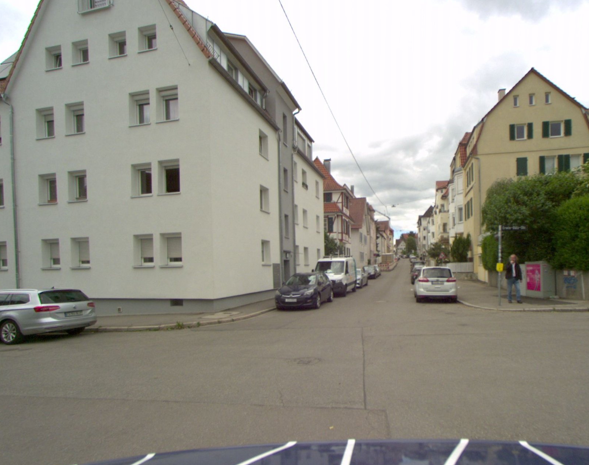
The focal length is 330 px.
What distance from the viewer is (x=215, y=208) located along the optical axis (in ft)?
44.9

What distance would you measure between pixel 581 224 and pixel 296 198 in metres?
15.9

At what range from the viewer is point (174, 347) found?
8460mm

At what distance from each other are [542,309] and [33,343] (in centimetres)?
1527

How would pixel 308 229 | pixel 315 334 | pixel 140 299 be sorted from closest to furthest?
pixel 315 334 → pixel 140 299 → pixel 308 229

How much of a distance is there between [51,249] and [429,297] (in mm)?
16713

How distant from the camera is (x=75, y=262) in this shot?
52.9ft

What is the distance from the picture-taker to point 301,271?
22576mm

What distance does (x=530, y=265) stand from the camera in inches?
492

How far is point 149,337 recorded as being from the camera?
10167 millimetres

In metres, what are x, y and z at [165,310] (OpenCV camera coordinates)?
(-5.23, 3.31, 14.81)

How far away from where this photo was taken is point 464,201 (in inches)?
1308

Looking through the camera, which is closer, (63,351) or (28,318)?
(63,351)

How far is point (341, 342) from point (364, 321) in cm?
295

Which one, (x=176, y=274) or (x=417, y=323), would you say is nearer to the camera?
(x=417, y=323)

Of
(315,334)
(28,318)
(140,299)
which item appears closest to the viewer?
(315,334)

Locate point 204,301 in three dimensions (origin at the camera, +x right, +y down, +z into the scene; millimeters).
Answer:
(-3253, 2611, 13034)

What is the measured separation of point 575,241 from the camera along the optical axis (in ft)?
32.8

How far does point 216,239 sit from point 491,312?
33.8 feet

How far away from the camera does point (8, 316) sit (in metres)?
9.89

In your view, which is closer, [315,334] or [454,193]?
[315,334]

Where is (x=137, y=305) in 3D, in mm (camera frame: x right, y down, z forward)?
(-6125, 3026, 14495)

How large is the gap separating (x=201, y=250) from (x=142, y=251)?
3028 millimetres
